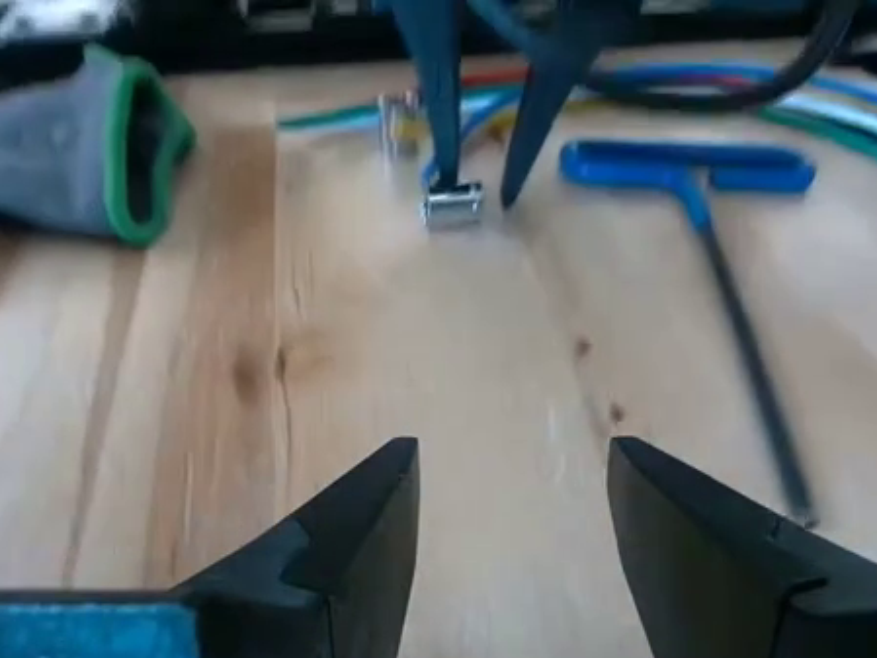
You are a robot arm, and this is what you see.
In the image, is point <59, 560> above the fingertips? No.
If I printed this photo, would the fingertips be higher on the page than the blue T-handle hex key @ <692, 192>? No.
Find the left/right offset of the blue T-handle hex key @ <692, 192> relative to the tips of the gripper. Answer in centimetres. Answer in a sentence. In the left-right direction, the blue T-handle hex key @ <692, 192> is displaced from the claw by 7.7 cm to the right.
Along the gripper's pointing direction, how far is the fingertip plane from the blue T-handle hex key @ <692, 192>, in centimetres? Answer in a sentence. Measured along the approach axis, the fingertips are short of the blue T-handle hex key @ <692, 192> by 15.4 cm.
